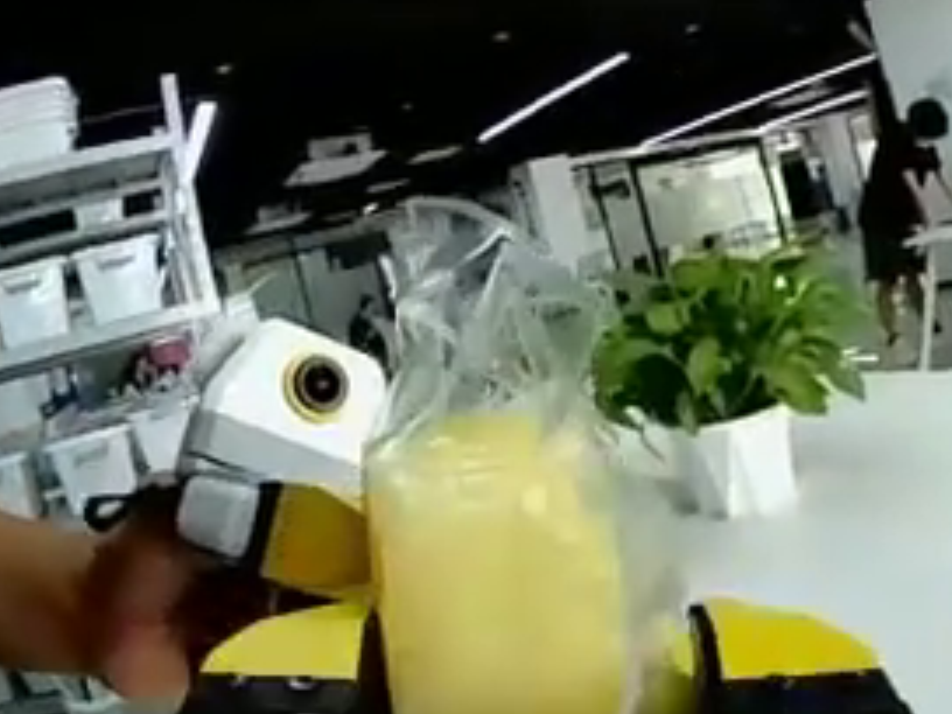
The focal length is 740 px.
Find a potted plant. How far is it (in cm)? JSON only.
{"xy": [726, 348], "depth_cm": 80.7}
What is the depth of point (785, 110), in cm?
560.9
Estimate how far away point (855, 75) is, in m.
5.296
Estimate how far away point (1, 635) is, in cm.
23.5
